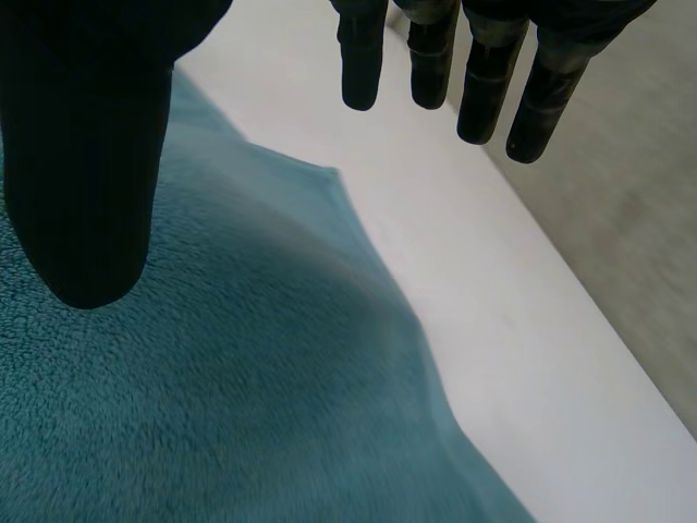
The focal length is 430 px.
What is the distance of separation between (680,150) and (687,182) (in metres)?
0.040

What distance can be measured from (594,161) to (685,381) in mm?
298

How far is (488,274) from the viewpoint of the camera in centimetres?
48.5

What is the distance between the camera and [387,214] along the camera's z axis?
457 millimetres

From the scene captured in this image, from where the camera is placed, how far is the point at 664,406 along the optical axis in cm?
50.2

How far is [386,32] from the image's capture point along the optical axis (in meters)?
0.848

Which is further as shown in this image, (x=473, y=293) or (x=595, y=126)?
(x=595, y=126)

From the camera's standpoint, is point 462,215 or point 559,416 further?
point 462,215

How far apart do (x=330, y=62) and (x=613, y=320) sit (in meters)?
0.521

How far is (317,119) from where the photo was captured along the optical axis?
49.8 cm

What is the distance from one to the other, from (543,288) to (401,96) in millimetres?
360

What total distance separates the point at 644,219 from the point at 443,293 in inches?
12.52

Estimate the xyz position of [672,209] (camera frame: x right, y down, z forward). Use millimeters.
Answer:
(401, -59, 520)

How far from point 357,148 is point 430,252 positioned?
152mm

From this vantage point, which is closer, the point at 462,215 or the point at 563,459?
the point at 563,459

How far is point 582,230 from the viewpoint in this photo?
1.958ft

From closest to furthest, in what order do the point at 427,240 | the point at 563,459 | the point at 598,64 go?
the point at 563,459 < the point at 427,240 < the point at 598,64

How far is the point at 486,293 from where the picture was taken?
459 millimetres

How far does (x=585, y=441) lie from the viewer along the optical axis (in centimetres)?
39.9

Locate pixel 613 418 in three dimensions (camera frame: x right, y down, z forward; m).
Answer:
(0.278, 0.167, 0.440)

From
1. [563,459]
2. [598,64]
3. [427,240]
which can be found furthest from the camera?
[598,64]

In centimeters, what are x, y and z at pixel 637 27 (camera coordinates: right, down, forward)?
(38.3, -30.1, 55.5)

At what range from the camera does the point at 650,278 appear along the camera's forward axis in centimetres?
53.3
